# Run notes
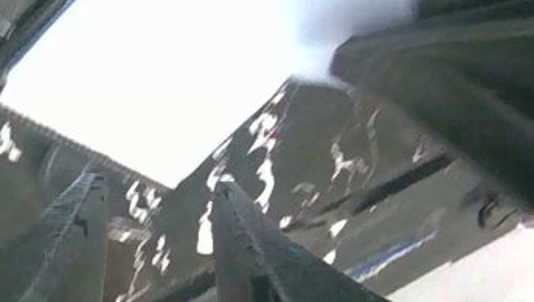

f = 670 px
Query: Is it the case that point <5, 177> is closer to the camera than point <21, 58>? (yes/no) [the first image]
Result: No
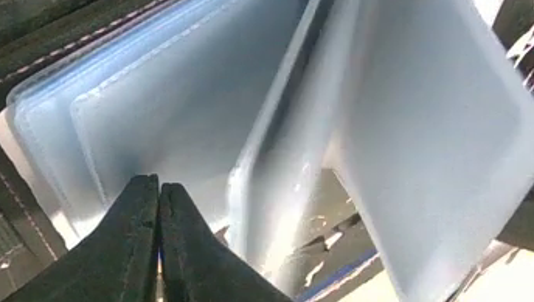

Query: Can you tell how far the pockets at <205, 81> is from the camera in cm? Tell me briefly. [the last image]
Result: Approximately 14.2 centimetres.
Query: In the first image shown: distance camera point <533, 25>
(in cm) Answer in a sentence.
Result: It's 18.3 centimetres away.
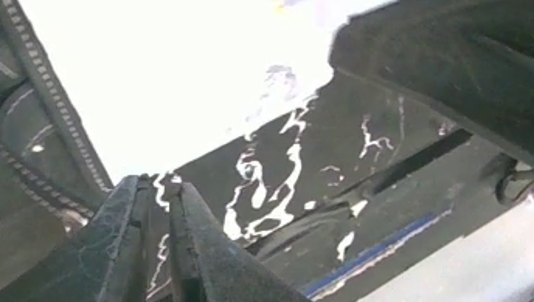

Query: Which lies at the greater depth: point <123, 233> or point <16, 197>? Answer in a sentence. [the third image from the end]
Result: I'd go with point <123, 233>.
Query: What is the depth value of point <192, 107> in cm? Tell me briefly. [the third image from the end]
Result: Roughly 24.8 centimetres.
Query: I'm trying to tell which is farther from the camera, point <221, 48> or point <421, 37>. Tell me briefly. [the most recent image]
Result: Probably point <221, 48>.
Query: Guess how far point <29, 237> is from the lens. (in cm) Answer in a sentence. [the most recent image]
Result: The depth is 22.2 centimetres.
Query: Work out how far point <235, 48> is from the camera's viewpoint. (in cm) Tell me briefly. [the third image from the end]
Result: Roughly 23.8 centimetres.
